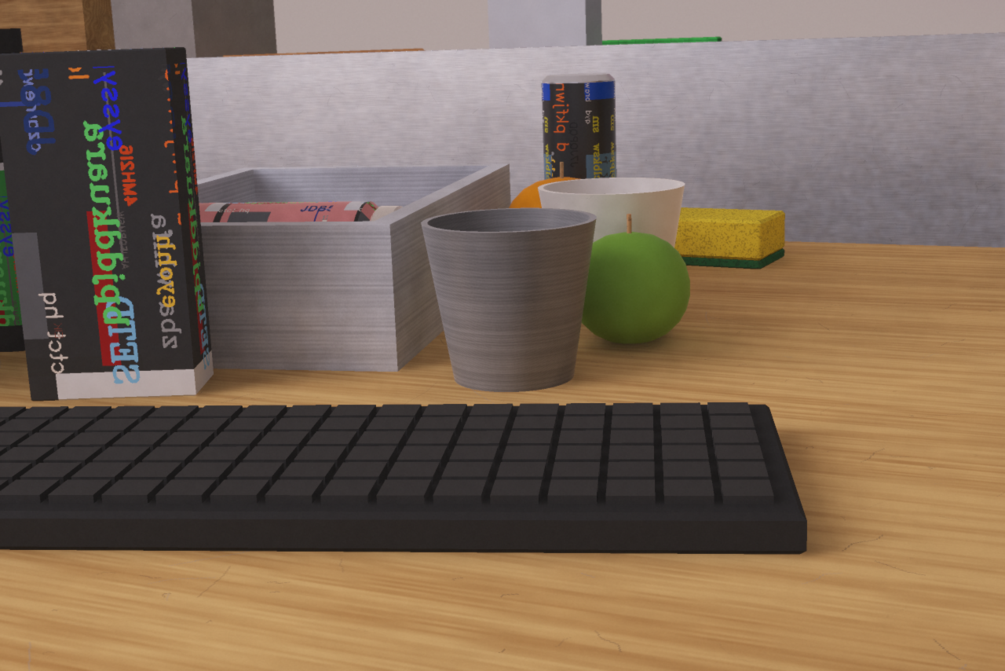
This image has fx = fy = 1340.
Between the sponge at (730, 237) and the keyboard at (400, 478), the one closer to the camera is the keyboard.
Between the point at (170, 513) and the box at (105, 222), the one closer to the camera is the point at (170, 513).
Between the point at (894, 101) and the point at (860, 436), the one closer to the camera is the point at (860, 436).
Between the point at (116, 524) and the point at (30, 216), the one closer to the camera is the point at (116, 524).
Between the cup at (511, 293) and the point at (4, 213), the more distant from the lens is the point at (4, 213).
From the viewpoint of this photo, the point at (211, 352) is 0.68 meters away.
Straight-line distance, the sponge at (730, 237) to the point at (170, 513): 0.57 meters.
